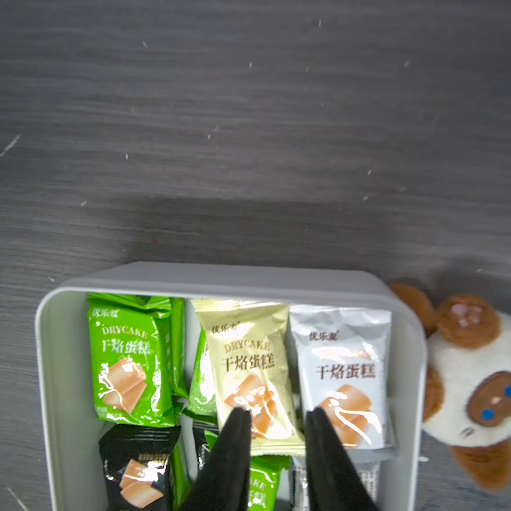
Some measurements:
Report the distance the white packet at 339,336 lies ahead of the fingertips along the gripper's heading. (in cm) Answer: 5.8 centimetres
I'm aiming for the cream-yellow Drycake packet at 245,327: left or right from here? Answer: left
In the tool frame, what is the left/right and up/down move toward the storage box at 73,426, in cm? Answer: left: 11.6 centimetres / down: 5.7 centimetres
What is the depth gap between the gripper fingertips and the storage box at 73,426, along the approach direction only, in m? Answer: 0.036 metres
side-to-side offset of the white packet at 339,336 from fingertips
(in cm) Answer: right: 2.7 centimetres
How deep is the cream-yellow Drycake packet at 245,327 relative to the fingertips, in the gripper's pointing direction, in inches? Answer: 2.4 inches
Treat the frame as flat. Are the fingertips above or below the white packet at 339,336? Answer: below
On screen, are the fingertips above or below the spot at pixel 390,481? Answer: above
